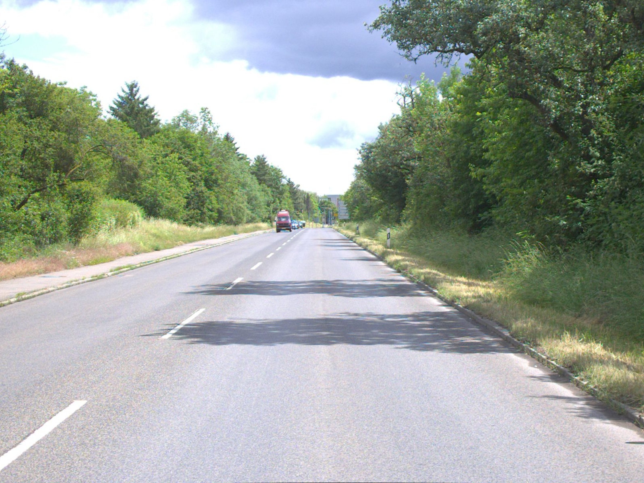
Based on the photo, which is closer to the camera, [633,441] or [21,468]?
[21,468]

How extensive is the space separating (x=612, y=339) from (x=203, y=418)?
7.95 meters

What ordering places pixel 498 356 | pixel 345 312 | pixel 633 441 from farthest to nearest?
pixel 345 312
pixel 498 356
pixel 633 441

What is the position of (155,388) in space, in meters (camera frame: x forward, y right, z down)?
(12.36, -1.49, 1.30)

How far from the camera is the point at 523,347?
1637 centimetres

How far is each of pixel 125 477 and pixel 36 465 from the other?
651mm

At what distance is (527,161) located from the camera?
4207cm

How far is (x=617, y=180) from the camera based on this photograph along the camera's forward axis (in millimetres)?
29723

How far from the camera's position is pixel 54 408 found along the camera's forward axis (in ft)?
36.6

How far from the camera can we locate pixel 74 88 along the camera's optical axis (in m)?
62.5

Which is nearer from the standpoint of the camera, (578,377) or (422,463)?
(422,463)

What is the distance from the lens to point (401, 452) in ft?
29.1

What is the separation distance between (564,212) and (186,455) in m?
23.8

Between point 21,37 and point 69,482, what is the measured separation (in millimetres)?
50649

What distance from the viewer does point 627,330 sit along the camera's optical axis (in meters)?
17.7

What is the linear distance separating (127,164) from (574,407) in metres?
51.6

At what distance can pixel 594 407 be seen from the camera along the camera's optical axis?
11.2 meters

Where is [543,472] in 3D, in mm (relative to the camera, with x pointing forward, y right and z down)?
(8395, 1351, 1397)

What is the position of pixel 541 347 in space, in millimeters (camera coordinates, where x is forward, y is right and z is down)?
(15482, 2475, 1184)

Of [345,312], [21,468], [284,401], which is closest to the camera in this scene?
[21,468]

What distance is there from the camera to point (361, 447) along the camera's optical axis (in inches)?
359

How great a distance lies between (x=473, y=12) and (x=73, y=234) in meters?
26.3
